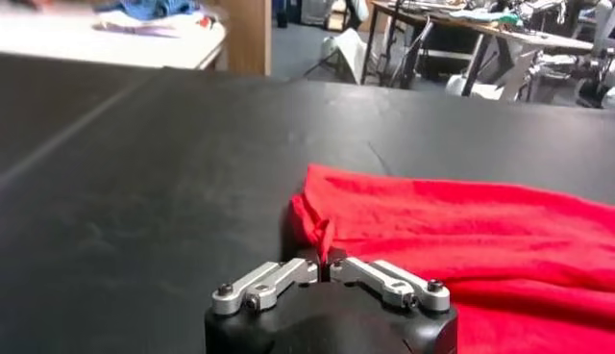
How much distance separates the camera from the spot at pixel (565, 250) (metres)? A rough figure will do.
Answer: 0.23 m
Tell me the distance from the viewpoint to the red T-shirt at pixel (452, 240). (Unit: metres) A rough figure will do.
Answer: 0.23 m
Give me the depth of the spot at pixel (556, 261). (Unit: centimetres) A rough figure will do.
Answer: 22 cm
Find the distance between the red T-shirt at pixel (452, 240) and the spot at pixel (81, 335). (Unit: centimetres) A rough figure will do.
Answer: 24 cm
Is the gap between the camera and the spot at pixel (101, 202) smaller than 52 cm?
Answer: yes
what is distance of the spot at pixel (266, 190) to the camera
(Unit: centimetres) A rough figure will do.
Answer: 29 cm
